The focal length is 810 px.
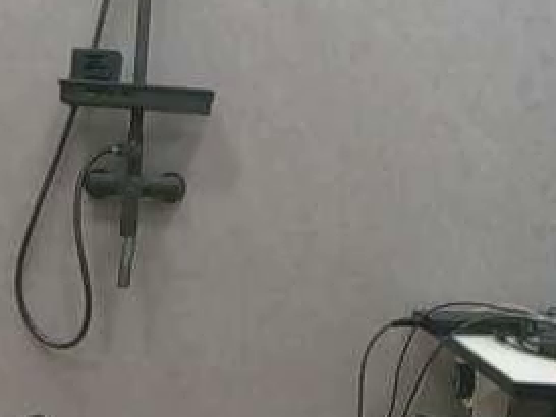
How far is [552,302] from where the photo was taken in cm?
162.4

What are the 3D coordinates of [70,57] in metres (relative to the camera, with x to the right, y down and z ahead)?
(-0.391, -0.283, 1.491)

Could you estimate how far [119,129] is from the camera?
4.925 ft

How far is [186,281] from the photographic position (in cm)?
154.3

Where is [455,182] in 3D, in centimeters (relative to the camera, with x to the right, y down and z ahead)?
(33.5, -4.9, 158.7)

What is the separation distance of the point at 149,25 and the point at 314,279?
22.74 inches

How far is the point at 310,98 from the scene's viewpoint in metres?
1.546

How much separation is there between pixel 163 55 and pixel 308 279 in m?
0.509

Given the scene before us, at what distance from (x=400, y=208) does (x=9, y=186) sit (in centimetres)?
75.1

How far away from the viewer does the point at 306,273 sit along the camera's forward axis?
1.568 meters

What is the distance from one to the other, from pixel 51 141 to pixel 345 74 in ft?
1.867

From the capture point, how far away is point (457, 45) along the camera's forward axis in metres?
1.569

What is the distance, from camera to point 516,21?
157.8 cm

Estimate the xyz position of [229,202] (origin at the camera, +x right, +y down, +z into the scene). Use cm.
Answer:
(-9.6, -1.0, 154.2)

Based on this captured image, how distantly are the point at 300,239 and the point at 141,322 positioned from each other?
348mm

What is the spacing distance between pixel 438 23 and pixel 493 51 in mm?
118

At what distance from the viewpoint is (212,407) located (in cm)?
156.5

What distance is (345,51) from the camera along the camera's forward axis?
154.7cm
